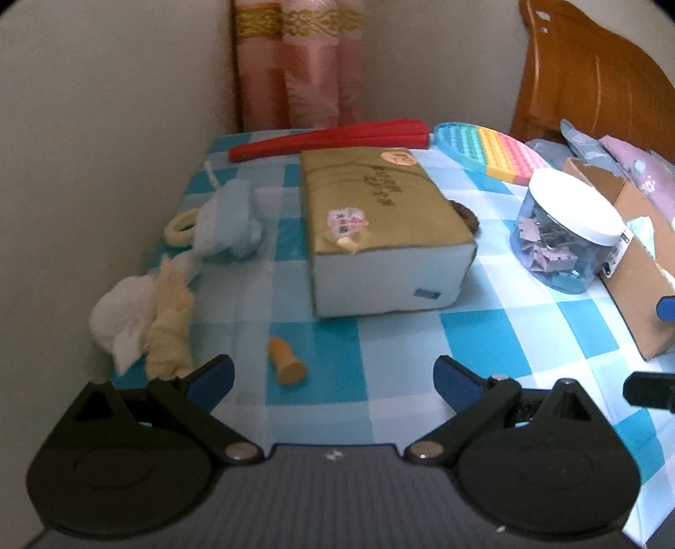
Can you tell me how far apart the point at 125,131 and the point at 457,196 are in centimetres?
32.5

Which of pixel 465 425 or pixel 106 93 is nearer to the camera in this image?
pixel 465 425

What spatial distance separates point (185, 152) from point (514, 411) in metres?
0.370

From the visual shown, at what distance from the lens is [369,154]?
0.772 feet

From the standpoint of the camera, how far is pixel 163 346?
15.3 centimetres

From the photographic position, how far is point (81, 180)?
13.6 centimetres

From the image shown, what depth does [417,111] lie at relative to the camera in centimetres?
102.7

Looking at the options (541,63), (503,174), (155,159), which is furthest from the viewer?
(541,63)

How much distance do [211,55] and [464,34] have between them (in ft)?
3.179

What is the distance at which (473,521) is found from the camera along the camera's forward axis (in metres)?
0.035

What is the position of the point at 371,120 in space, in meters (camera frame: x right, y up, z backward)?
(0.136, 0.603, -1.045)

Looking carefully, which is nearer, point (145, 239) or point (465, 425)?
point (465, 425)

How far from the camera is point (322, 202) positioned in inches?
7.22

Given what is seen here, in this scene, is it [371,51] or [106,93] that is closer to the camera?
[106,93]

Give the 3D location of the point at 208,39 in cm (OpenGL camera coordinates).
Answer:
(-17.6, 34.1, -31.3)

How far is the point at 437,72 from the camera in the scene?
910 millimetres

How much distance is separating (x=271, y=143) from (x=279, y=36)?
0.263 metres

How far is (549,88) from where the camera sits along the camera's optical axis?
75.9 cm

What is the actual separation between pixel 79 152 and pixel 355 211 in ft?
0.577

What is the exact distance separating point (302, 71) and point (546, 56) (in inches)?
37.54

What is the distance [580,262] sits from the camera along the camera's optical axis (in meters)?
0.199

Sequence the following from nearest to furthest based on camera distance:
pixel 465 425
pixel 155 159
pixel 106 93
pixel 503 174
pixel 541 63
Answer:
pixel 465 425, pixel 106 93, pixel 155 159, pixel 503 174, pixel 541 63

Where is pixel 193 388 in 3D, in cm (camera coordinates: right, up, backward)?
(-5.0, -3.7, -10.0)
